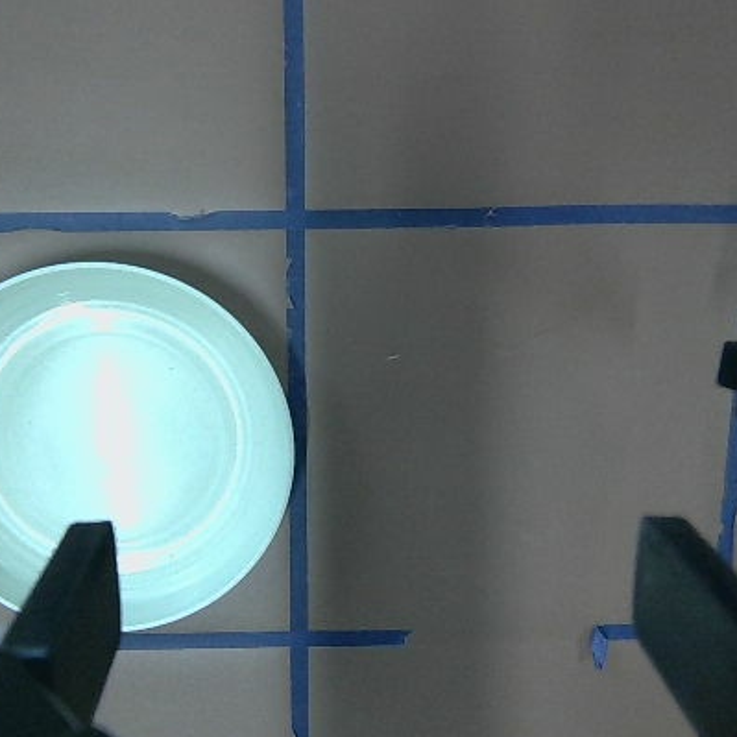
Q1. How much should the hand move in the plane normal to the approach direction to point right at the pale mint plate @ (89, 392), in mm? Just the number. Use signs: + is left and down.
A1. [+135, +52]

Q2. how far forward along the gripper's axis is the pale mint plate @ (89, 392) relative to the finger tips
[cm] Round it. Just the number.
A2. 29

